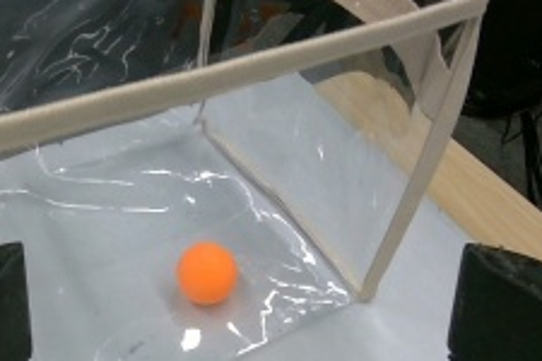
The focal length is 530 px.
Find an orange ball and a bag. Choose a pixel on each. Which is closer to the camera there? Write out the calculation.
Orange ball: pixel (205, 268), depth ≈ 33.2 cm
Bag: pixel (256, 145), depth ≈ 43.2 cm
Depths: 33.2 < 43.2
Closer to the camera: orange ball
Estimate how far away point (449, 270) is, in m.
0.378
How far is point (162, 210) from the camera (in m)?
0.402
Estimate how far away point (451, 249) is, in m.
0.391
